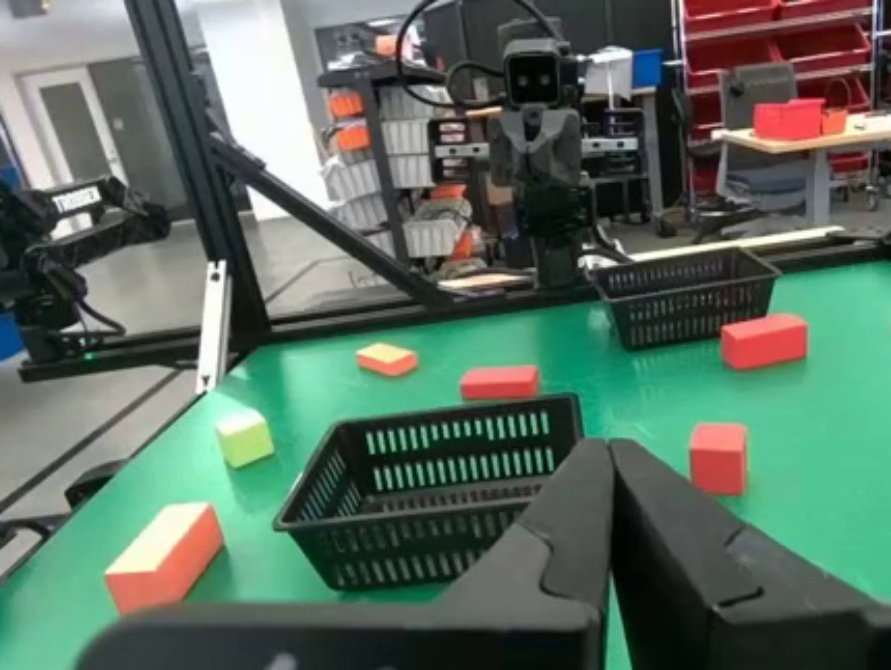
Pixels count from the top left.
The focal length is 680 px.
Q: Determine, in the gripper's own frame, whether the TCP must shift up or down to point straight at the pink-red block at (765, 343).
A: Down
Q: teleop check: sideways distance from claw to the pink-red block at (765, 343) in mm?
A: 162mm right
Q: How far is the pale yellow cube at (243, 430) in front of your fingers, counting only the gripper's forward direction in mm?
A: 337mm
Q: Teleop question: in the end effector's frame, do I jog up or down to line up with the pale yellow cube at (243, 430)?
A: Down
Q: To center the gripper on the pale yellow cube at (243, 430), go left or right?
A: Left
